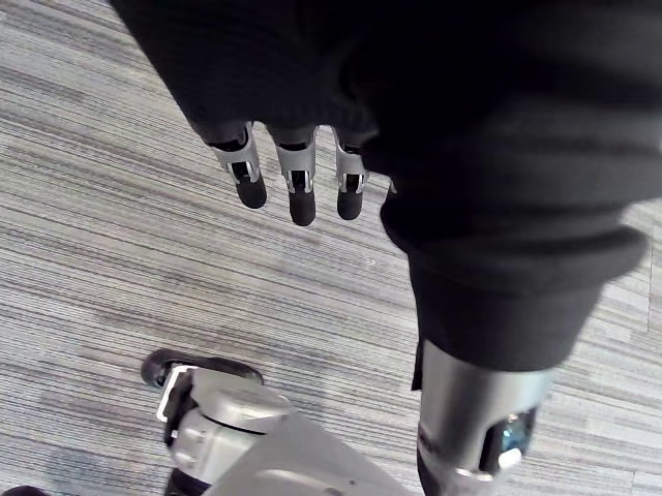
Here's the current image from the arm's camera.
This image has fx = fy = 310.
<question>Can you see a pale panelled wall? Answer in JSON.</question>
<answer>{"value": false}</answer>
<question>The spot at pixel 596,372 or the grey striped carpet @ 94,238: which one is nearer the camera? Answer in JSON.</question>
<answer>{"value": "grey striped carpet @ 94,238"}</answer>
